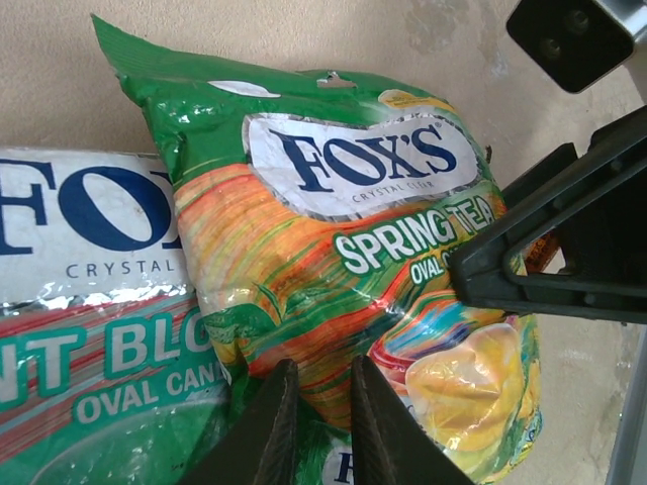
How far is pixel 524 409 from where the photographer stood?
12.0cm

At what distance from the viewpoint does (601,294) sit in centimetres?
10.5

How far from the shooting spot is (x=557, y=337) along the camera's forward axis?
0.213 meters

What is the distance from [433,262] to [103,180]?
0.271 feet

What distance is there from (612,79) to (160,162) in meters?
0.331

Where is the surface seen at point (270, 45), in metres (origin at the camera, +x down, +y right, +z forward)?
(-0.073, -0.018, 0.147)

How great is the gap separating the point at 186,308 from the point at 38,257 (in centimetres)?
2.9

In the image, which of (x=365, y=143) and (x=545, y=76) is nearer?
(x=365, y=143)

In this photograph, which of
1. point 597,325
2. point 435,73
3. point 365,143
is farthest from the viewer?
point 597,325

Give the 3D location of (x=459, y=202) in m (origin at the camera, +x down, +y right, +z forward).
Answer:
(-0.012, 0.046, 0.130)

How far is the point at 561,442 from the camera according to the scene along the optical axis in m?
0.203

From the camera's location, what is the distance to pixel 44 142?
4.26 inches

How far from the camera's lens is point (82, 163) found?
7.9 cm

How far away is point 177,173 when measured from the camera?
0.084 metres

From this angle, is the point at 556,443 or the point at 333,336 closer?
the point at 333,336

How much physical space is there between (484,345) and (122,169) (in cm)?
10.2

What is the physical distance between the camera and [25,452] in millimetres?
65

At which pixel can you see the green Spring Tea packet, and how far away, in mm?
(343, 253), 91 mm
